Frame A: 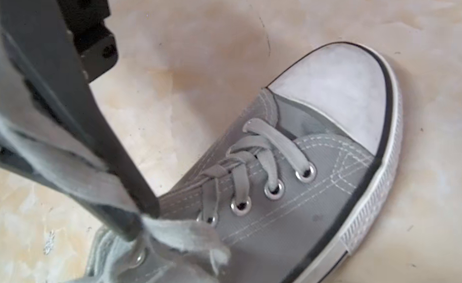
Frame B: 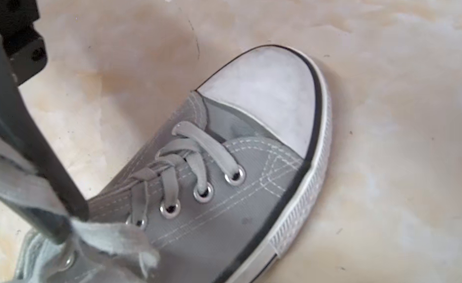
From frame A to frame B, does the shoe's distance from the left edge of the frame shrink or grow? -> shrink
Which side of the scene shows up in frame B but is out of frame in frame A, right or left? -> right
